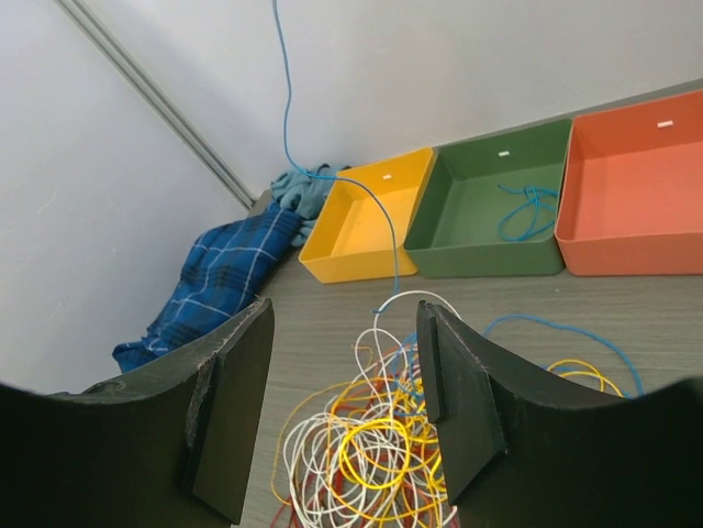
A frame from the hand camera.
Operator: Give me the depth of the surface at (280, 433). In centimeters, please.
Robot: 52.6
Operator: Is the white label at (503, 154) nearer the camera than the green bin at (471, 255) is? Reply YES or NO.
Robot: NO.
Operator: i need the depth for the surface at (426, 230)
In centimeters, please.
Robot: 59.1
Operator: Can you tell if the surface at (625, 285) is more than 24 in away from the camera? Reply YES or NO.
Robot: NO.
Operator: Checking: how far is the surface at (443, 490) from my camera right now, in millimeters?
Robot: 370
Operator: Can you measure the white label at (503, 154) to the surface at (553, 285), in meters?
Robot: 0.221
